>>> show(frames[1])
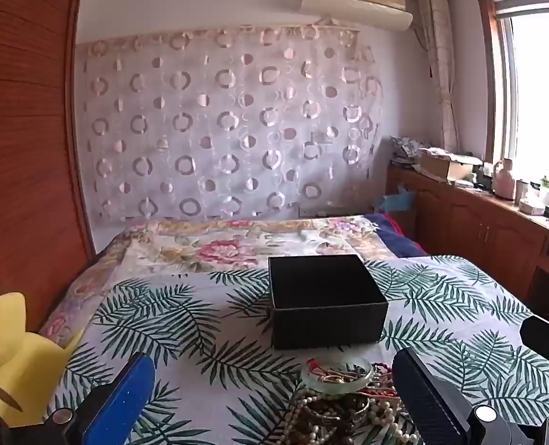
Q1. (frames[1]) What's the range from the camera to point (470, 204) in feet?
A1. 4.7

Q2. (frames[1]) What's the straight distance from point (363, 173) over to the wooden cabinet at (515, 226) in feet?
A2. 4.3

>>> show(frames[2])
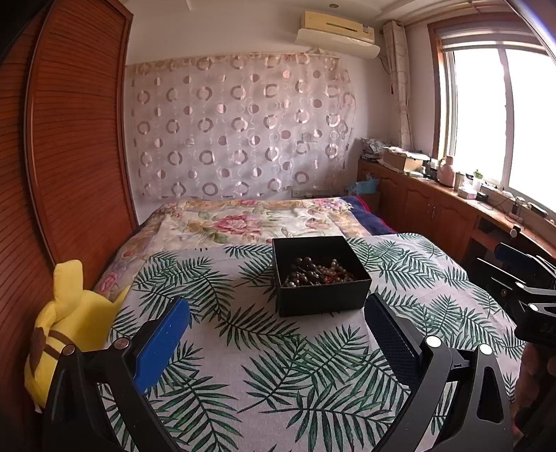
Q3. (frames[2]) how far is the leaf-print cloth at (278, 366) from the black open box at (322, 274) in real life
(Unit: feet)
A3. 0.6

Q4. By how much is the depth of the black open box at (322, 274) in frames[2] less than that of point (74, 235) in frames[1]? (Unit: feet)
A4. 2.4

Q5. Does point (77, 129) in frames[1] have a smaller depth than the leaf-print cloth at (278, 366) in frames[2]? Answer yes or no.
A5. No.

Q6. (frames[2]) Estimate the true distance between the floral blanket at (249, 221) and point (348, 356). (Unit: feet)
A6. 3.6

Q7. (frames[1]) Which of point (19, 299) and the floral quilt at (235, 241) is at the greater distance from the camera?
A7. floral quilt at (235, 241)

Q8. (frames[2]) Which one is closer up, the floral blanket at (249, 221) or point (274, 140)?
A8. floral blanket at (249, 221)

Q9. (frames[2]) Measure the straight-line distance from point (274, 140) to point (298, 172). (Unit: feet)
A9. 1.4

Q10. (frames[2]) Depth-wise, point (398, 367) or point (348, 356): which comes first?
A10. point (398, 367)

